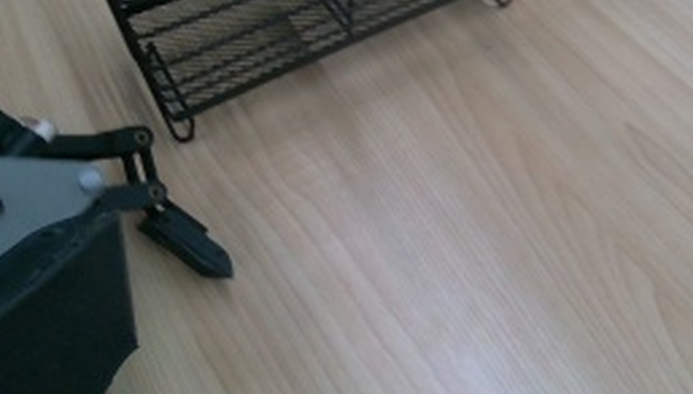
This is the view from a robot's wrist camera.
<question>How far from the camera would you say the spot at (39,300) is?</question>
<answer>About 6.7 cm</answer>
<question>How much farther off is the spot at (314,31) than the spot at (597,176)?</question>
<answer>About 5.3 cm</answer>
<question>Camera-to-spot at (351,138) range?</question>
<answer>About 30.0 cm</answer>
